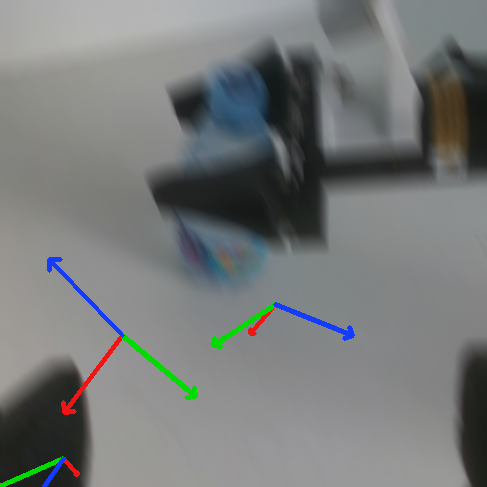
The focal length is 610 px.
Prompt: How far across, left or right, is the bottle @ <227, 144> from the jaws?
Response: The lateral shift required before the jaws line up with the bottle @ <227, 144> is 2.1 cm to the left.

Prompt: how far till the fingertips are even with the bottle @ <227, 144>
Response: Counting only the direction the gripper points, the bottle @ <227, 144> is ahead of the jaw tips by 23.8 cm.

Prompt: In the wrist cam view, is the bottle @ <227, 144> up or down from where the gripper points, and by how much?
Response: In gripper coordinates, the vertical delta from the gripper's pointing axis to the bottle @ <227, 144> is 0.1 cm up.

